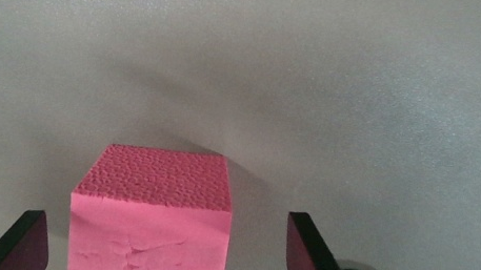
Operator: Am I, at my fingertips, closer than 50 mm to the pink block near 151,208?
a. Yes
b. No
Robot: a
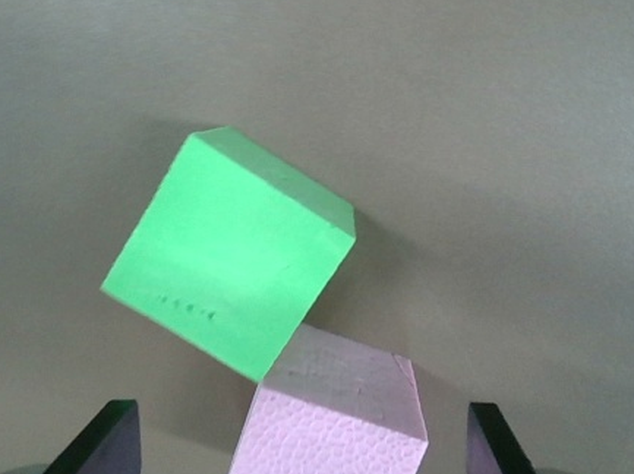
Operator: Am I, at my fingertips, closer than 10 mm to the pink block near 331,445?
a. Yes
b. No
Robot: b
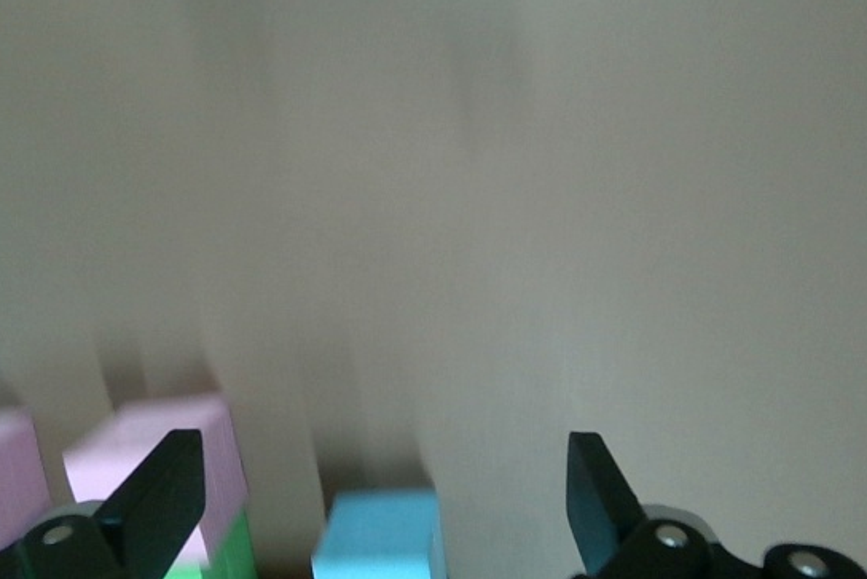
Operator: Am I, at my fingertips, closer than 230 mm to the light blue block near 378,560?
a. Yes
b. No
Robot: a
